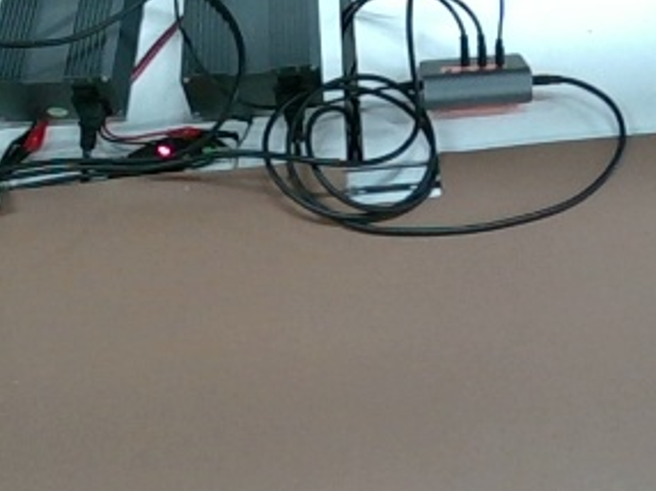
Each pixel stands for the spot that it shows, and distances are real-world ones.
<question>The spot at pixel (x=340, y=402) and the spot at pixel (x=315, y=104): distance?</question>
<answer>about 27.0 centimeters</answer>
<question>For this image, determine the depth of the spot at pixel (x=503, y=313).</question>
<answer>about 67.5 centimeters</answer>
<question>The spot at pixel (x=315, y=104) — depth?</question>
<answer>about 77.8 centimeters</answer>
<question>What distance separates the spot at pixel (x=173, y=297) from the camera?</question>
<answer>about 71.0 centimeters</answer>
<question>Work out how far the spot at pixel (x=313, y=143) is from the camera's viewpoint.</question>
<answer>about 76.6 centimeters</answer>
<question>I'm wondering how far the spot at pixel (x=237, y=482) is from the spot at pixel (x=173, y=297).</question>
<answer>about 16.3 centimeters</answer>
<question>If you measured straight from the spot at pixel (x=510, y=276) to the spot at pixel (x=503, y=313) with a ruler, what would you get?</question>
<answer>about 3.2 centimeters</answer>
